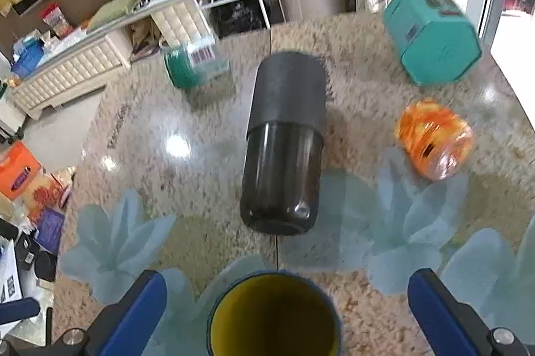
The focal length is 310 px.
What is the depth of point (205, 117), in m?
0.388
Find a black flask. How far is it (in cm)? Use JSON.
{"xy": [279, 199], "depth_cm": 24.6}
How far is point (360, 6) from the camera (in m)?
1.250
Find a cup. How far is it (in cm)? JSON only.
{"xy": [274, 334], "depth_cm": 23.6}
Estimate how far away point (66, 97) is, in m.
1.764
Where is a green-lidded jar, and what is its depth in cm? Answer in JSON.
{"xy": [193, 64], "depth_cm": 37.2}
